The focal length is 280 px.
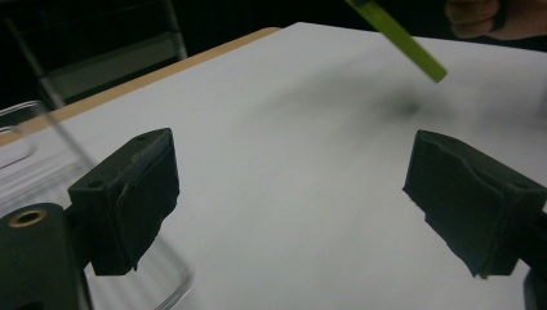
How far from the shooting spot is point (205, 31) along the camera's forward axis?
2.30 meters

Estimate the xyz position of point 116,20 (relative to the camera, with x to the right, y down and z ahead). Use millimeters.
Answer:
(-894, -772, 1585)

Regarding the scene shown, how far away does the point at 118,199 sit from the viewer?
6.7 centimetres

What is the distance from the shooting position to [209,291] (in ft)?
0.58

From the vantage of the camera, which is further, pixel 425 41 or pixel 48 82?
pixel 48 82

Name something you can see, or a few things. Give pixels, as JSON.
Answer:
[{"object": "case", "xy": [396, 39]}]

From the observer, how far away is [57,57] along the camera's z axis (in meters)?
1.45

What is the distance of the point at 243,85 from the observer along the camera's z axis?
0.41m

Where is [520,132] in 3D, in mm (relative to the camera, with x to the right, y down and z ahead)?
(247, -23, 277)

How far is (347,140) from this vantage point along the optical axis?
28.9 centimetres

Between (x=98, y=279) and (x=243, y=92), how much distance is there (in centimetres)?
28.2

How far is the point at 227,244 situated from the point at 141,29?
187.2 cm

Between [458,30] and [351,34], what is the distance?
319 millimetres

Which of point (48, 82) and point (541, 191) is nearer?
point (541, 191)

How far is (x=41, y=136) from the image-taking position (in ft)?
1.14

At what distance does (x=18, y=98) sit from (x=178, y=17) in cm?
119.2

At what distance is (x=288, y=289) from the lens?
0.17m

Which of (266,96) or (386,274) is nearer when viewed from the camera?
(386,274)
